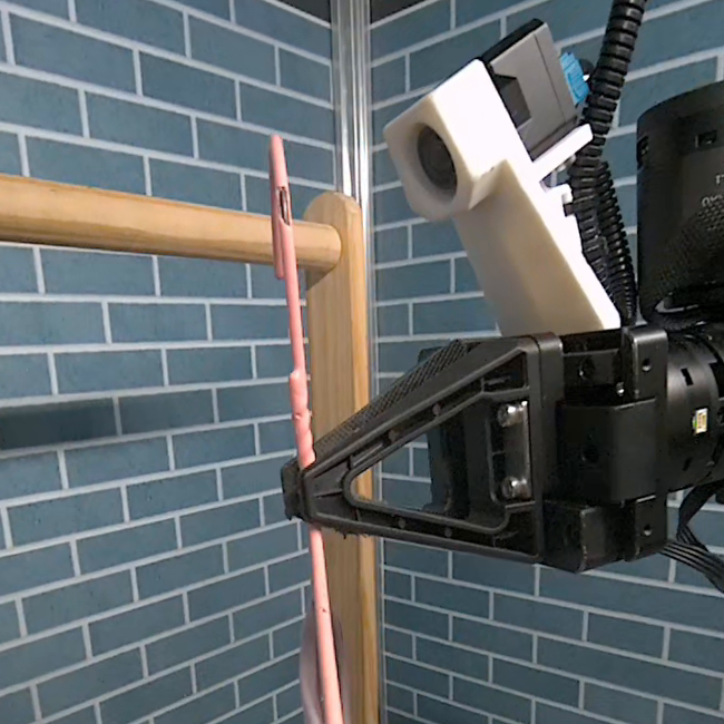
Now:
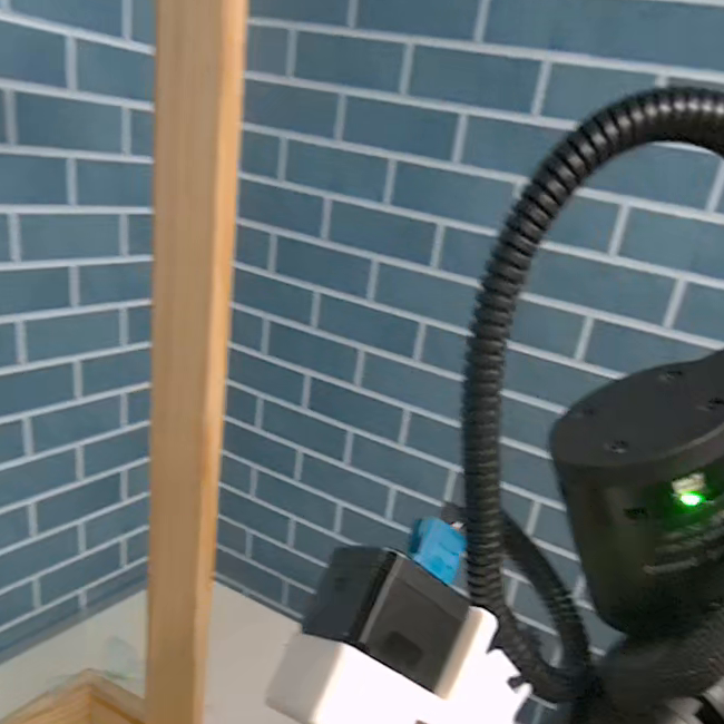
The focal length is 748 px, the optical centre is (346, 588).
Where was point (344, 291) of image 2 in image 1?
hidden
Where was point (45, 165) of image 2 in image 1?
[239, 431]
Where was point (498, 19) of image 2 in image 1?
hidden
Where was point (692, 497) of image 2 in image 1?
moved
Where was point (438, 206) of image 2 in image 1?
hidden
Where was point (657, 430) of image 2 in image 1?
moved
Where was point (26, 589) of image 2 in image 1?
out of view
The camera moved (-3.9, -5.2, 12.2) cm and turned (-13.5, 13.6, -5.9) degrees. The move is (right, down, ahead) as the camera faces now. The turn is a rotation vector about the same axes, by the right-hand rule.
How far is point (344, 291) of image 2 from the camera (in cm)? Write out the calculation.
Match in image 1: hidden, so can't triangulate
Depth by eye ≈ 77.9 cm
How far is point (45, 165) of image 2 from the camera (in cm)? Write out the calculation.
Match in image 1: (239, 431)
Lens distortion: small, but non-square pixels can throw off triangulation
Depth by eye ≈ 62.2 cm
